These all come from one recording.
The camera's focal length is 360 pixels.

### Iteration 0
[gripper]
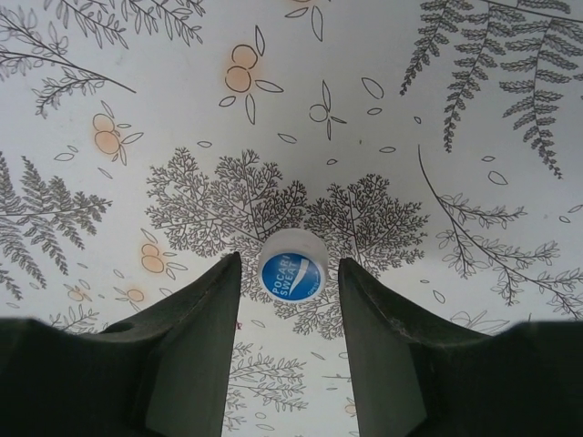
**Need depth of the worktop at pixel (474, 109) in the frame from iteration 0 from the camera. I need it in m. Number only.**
0.126


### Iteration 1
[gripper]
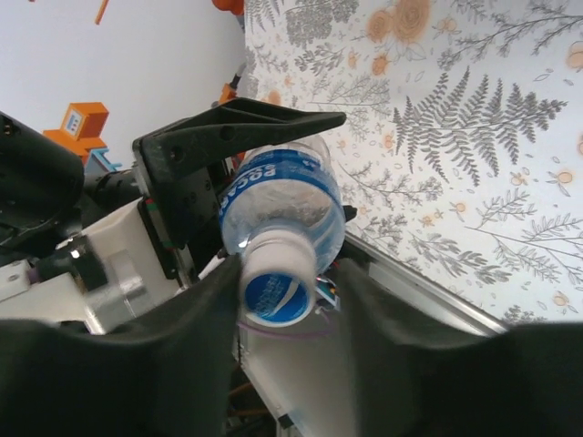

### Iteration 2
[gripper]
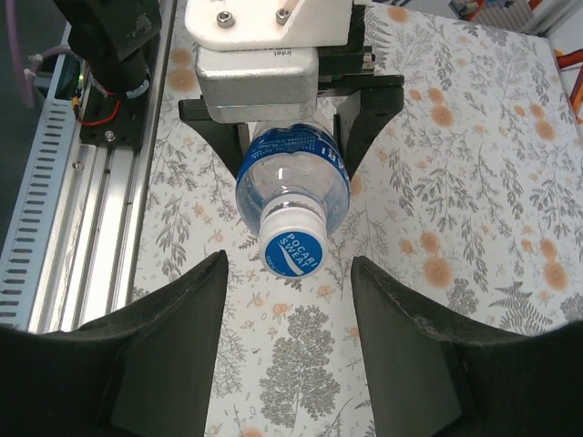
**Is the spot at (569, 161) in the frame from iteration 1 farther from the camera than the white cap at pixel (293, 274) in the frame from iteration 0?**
Yes

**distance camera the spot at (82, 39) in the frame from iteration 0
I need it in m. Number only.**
0.128

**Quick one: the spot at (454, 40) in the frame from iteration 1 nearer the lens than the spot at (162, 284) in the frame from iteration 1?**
No

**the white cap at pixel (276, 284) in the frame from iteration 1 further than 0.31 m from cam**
No

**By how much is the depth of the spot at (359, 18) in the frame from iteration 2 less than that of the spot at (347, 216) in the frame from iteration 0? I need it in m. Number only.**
0.035

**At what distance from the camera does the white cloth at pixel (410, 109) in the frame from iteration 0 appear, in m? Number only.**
0.128

